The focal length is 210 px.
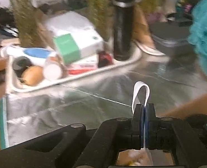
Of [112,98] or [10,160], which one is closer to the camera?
[10,160]

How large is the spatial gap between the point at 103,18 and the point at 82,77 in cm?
22.5

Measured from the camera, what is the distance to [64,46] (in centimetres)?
57.3

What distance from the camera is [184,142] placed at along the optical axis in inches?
3.10

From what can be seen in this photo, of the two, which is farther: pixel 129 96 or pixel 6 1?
pixel 6 1

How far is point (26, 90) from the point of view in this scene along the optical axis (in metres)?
0.554

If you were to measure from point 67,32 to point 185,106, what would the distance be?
0.445 m

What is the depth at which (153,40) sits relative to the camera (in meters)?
0.642

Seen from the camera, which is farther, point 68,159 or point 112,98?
point 112,98

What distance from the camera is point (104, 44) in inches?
25.24

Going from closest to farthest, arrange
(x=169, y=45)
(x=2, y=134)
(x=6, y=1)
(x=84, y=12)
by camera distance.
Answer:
(x=2, y=134) → (x=169, y=45) → (x=84, y=12) → (x=6, y=1)

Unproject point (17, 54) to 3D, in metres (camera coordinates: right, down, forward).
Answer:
(-0.286, -0.087, 0.638)

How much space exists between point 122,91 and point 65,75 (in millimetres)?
174

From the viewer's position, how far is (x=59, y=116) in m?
0.505

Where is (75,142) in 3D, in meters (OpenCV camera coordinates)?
(-0.012, 0.025, 0.086)

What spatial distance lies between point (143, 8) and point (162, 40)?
0.682ft

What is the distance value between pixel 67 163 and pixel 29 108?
491 mm

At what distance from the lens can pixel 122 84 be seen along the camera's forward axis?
1.894ft

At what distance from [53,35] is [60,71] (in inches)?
5.87

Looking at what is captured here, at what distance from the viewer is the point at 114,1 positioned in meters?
0.530

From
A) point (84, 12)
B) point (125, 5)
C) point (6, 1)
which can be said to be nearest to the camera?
point (125, 5)

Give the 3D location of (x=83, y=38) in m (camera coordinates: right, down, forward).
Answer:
(-0.061, -0.131, 0.590)

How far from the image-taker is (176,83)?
566mm
